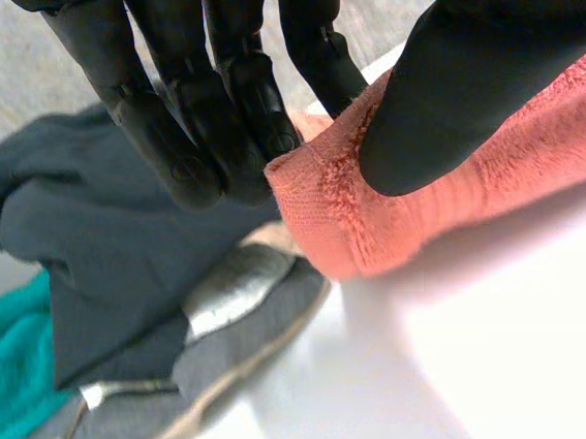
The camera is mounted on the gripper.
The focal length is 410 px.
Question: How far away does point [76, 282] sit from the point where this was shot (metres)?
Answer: 0.23 metres

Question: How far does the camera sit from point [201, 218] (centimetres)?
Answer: 27 centimetres

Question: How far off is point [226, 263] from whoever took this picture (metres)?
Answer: 0.31 metres

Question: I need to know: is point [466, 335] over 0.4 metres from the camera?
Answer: no

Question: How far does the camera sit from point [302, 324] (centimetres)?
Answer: 25 centimetres

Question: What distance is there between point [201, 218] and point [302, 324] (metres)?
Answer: 0.09 metres

